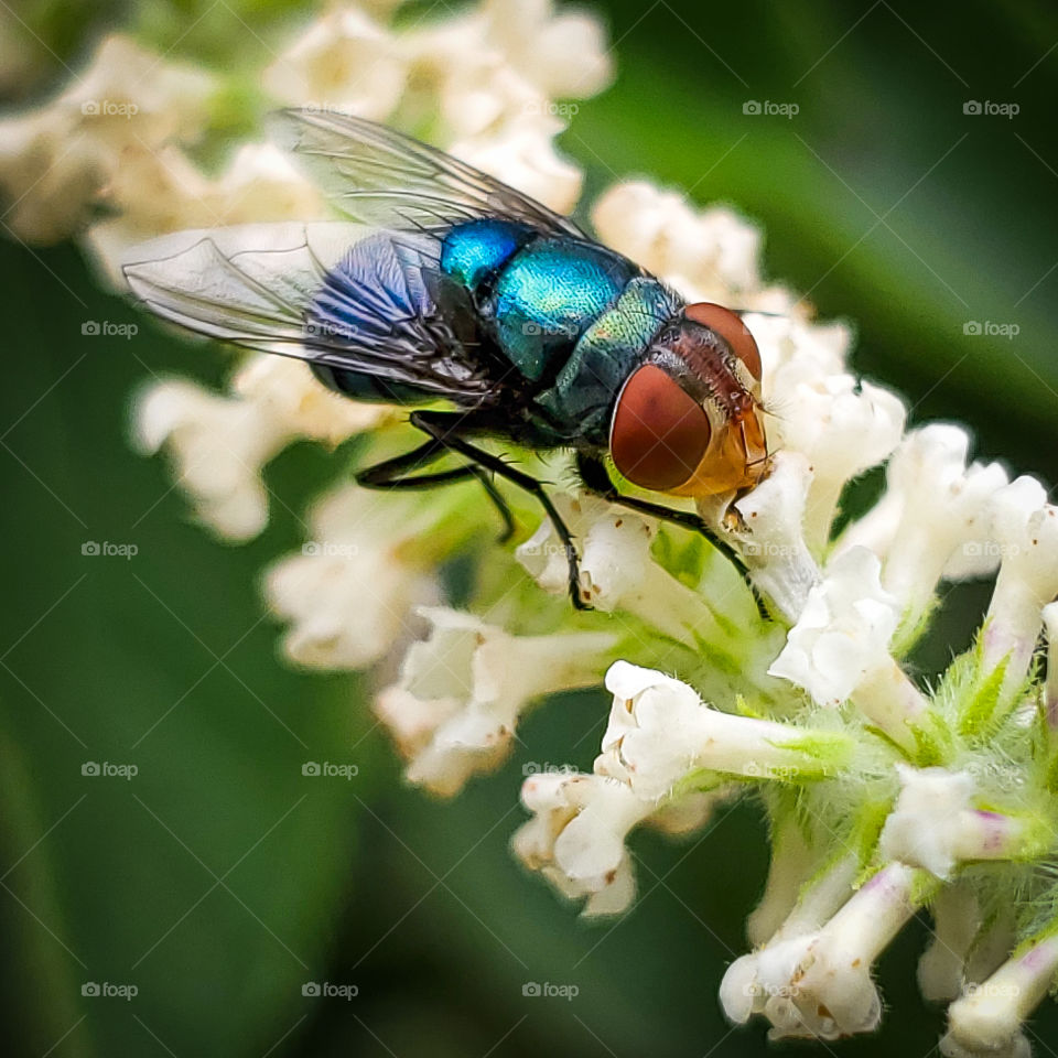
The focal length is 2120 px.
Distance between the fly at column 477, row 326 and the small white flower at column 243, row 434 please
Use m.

0.005 meters

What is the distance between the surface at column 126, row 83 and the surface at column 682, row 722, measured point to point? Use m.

0.016 meters

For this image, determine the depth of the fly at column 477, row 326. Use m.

0.035 meters

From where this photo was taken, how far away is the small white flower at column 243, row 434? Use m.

0.036 meters

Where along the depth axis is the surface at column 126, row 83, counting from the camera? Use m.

0.038 meters

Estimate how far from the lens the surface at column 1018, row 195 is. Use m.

0.045 meters

